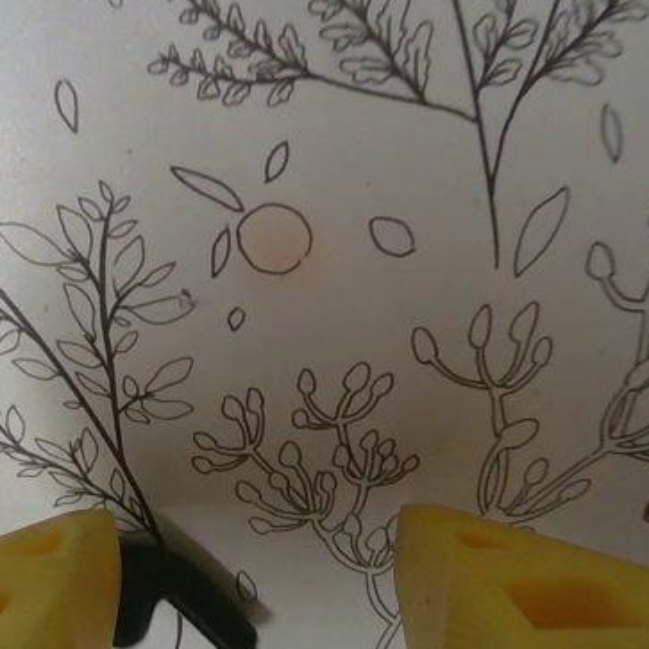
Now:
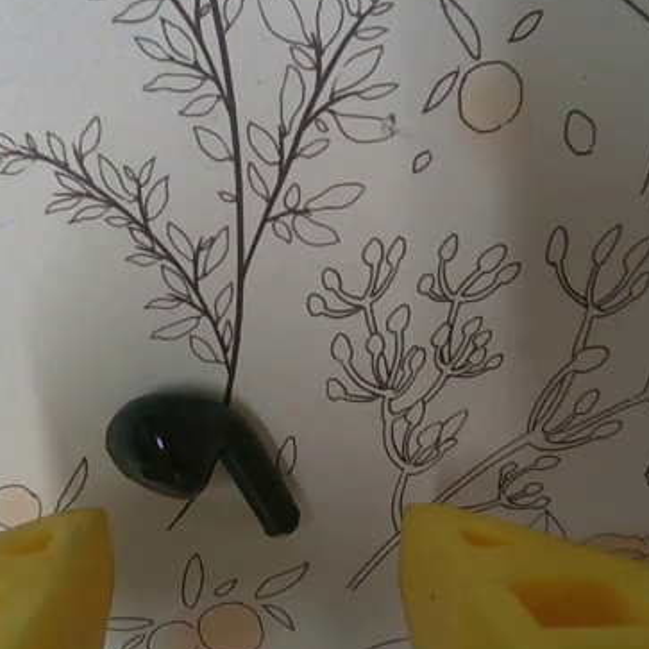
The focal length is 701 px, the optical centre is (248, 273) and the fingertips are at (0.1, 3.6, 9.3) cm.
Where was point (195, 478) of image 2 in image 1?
[131, 631]
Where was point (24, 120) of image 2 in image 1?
out of view
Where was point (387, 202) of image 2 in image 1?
[221, 364]
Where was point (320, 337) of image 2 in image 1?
[221, 488]
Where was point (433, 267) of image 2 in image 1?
[299, 402]
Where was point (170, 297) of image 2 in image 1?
[70, 493]
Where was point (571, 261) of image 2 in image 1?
[447, 354]
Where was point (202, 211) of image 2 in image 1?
[58, 422]
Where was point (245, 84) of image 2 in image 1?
[35, 312]
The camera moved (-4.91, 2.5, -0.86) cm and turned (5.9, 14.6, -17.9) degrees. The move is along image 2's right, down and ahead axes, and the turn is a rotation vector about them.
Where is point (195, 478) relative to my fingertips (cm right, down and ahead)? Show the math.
Same point in image 1: (131, 631)
Lens distortion: small
Corrected for the turn = (131, 631) rotated by (-5.9, -14.6, 17.9) degrees = (-217, 677)
Disparity in x = -217 - 195 = -412 px
Pixels from centre = -217 - 248 = -465 px
Depth = (focal length · move right - pixels from centre · move ahead) / disparity = (701 · (-4.91) - (-465) · (-0.86)) / (-412) = (-3441.91 - 399.9) / (-412) = -3841.81 / (-412) = 9.3 cm
Right of the camera = (x - centre x) · depth / focal length = (195 - 248) · 9.3 / 701 = -0.7 cm
Down from the camera = (y - centre y) · depth / focal length = (478 - 273) · 9.3 / 701 = 2.7 cm
Offset = (right, down, depth) - fingertips = (-0.7, 2.7, 9.3) - (0.1, 3.6, 9.3) = (-0.8, -0.9, 0.0) cm
Between the fingers? yes
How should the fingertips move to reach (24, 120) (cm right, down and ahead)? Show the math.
Same point in image 1: out of view, so can't triangulate
Depth by eye ≈ 8.6 cm
Right of the camera = (x - centre x) · depth / focal length = (24 - 248) · 8.6 / 701 = -2.7 cm
Down from the camera = (y - centre y) · depth / focal length = (120 - 273) · 8.6 / 701 = -1.9 cm
Offset = (right, down, depth) - fingertips = (-2.7, -1.9, 8.6) - (0.1, 3.6, 9.3) = (-2.8, -5.5, -0.7) cm
Between the fingers? no
